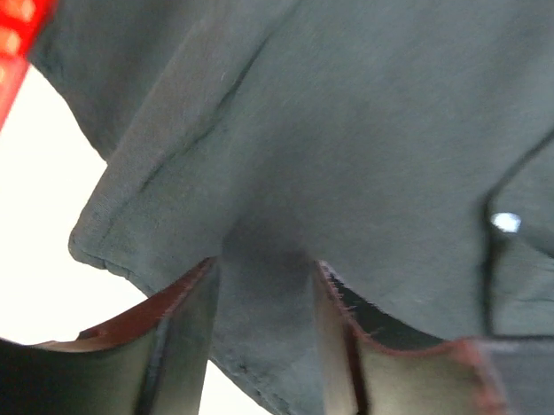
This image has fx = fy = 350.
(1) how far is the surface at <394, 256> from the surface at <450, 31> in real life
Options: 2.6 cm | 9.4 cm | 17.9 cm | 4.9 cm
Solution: 9.4 cm
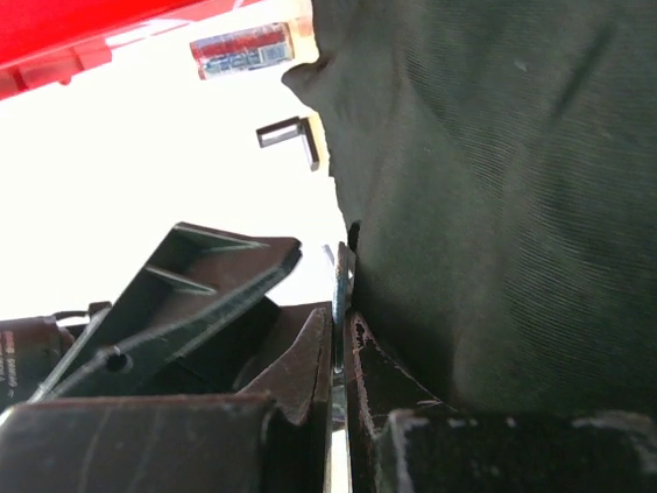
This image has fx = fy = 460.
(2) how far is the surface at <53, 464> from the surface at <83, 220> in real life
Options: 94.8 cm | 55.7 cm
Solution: 94.8 cm
